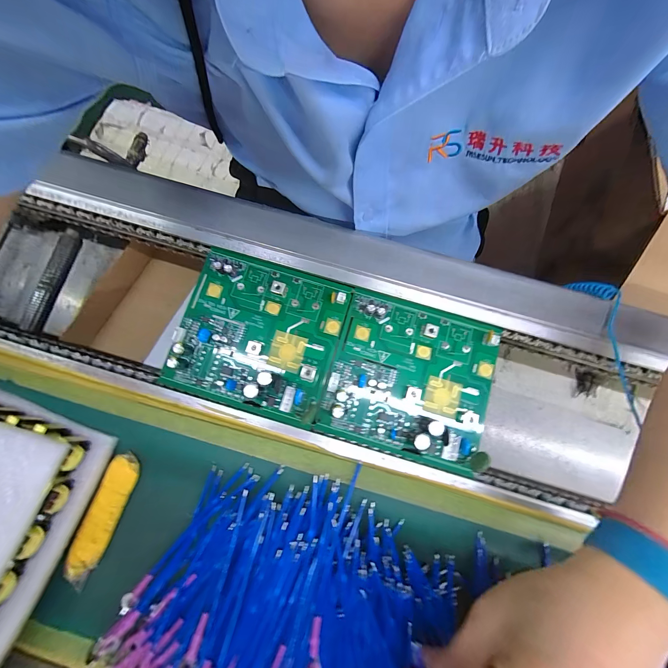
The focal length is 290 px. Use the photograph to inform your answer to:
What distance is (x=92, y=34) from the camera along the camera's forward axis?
0.451 feet

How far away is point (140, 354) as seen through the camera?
0.365 metres

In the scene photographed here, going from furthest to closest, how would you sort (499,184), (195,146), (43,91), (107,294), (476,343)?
(195,146) > (107,294) > (476,343) > (499,184) > (43,91)

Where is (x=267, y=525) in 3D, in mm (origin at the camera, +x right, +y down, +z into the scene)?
(-46, 133, 204)

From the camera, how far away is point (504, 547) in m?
0.213

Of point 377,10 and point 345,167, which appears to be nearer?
point 377,10

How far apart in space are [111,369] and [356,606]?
253 mm

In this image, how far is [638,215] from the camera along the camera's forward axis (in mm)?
330

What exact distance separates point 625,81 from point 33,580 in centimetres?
42.7

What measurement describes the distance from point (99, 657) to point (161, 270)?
13.73 inches

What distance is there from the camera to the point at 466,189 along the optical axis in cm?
22.4

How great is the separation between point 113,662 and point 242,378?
7.94 inches

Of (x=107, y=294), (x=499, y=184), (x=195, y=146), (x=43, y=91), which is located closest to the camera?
(x=43, y=91)

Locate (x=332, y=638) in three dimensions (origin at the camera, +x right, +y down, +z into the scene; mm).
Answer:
(-1, 192, 185)

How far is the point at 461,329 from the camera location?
0.252 m

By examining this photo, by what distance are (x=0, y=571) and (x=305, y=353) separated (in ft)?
0.710

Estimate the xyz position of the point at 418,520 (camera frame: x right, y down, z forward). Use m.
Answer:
(0.064, 0.142, 0.224)

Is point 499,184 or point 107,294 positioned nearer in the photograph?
point 499,184

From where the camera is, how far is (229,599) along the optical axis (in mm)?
189

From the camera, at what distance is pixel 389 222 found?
0.254m

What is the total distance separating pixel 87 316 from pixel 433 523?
402 millimetres

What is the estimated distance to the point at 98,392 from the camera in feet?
0.744

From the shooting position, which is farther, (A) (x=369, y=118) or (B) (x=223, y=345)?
(B) (x=223, y=345)
